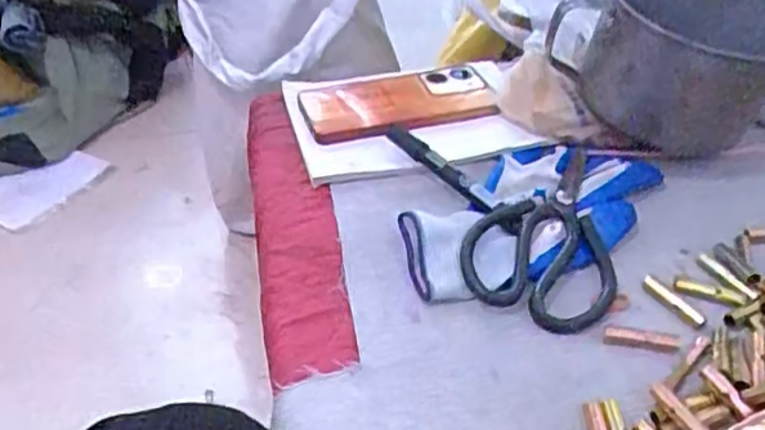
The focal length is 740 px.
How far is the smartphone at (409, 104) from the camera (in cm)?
62.5
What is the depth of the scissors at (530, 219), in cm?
50.7
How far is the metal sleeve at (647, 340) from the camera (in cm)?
43.9
